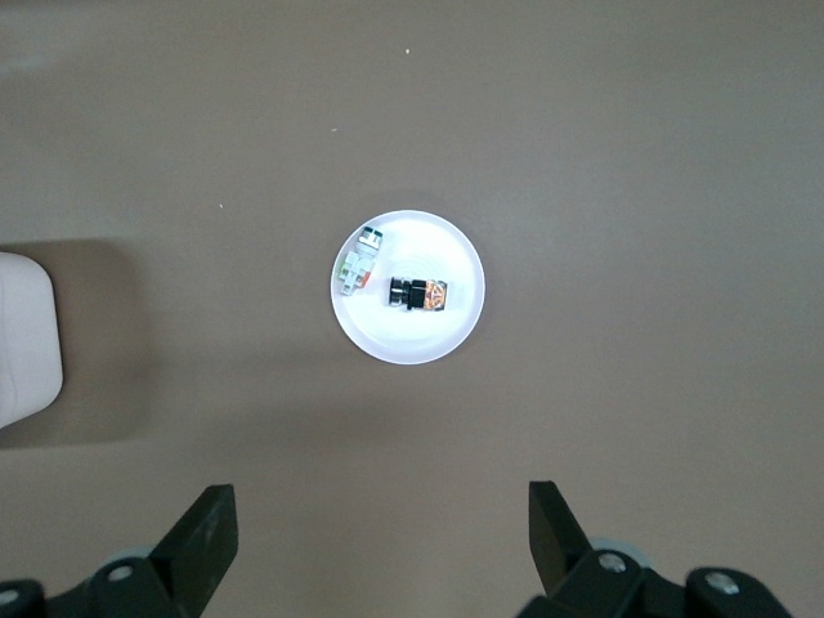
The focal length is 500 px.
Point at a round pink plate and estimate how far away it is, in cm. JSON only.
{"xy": [412, 340], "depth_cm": 61.7}
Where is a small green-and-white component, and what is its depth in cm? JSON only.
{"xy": [357, 267], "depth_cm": 57.9}
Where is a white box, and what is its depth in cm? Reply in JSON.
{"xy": [26, 335], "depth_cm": 55.5}
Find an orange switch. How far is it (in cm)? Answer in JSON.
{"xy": [419, 294], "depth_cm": 58.8}
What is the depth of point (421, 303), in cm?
58.8
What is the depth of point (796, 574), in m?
0.628
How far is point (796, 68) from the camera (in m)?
0.594
